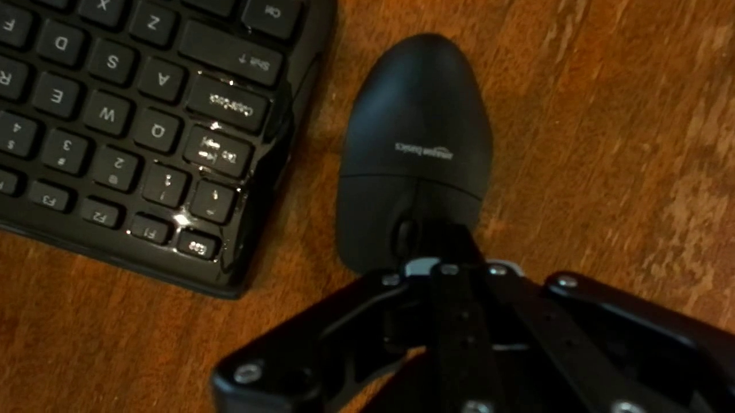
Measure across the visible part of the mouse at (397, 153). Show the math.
Physical size: about 5.9 cm
Opposite edges: (343, 149), (491, 162)
Apparent size = sqrt((491 - 343)^2 + (162 - 149)^2) = 149 px
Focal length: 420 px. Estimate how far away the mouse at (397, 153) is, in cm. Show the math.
Distance from the camera = focal length * physical size / apparent size = 420 * 5.9 / 149 = 16.6 cm
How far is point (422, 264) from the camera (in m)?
0.141
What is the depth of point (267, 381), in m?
0.084
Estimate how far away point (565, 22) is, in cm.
18.7
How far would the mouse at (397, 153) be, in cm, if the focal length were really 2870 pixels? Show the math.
Distance from the camera = focal length * physical size / apparent size = 2870 * 5.9 / 149 = 113.6 cm
